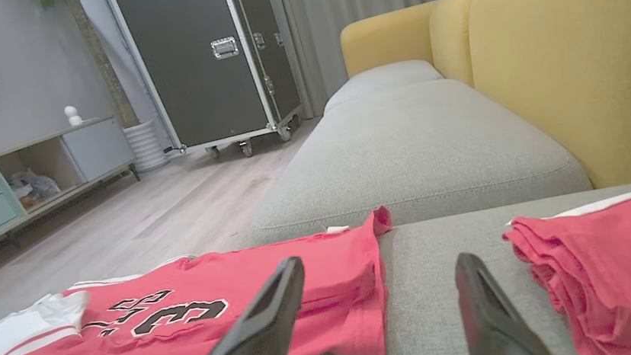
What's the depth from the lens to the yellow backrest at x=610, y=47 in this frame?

0.46 m

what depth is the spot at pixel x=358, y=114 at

1.08 m

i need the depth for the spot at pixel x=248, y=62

2.56 m

